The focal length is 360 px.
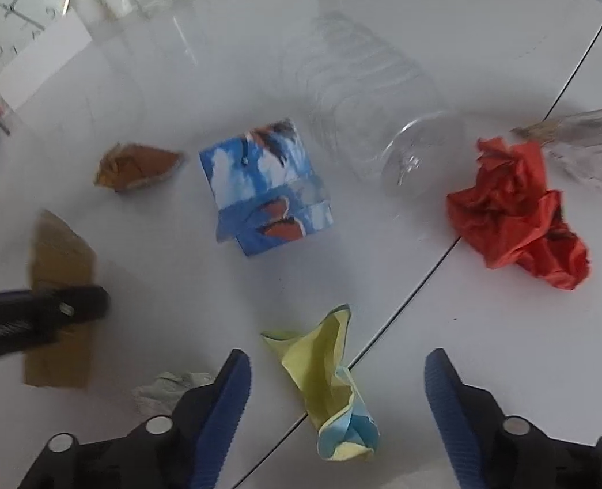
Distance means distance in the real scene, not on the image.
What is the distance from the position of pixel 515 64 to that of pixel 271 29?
22.9 centimetres

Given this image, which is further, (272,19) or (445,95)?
(272,19)

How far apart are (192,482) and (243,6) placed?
17.91 inches

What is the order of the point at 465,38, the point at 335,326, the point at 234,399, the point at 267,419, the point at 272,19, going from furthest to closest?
the point at 272,19, the point at 465,38, the point at 267,419, the point at 335,326, the point at 234,399

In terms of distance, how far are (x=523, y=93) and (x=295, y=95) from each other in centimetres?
16.6

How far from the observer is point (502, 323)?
138 mm

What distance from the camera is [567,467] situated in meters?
0.052

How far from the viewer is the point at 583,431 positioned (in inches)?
4.06

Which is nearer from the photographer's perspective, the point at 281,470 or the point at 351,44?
the point at 281,470

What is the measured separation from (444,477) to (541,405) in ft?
0.184

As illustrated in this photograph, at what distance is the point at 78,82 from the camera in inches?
15.42

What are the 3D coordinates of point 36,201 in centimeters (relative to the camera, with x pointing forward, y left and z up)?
(27.6, 26.1, 4.7)

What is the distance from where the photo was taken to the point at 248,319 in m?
0.168

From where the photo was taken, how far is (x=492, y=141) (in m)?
0.135

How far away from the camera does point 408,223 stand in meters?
0.172

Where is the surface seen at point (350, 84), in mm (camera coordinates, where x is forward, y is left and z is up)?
(153, -22, 75)

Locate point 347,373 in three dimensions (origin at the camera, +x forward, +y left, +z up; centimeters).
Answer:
(11.9, -1.6, -4.6)

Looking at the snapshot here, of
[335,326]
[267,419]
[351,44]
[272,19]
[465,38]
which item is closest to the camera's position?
[335,326]

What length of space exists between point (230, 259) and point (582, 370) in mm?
185

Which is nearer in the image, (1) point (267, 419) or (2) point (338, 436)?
(2) point (338, 436)

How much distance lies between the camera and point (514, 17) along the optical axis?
0.254 metres

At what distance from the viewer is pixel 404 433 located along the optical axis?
0.127m

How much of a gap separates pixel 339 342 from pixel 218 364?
70 mm
